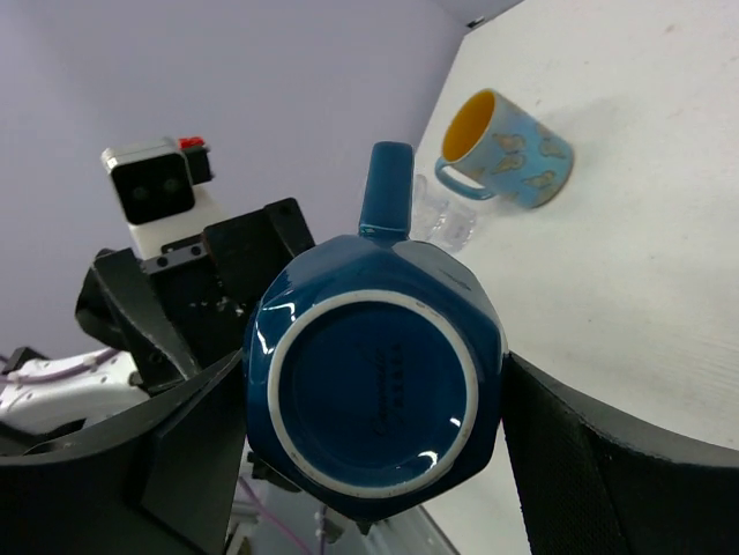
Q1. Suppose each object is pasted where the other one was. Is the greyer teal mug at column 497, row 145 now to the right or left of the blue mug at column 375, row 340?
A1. left

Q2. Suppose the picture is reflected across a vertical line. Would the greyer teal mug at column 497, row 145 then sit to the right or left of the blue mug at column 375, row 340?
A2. left

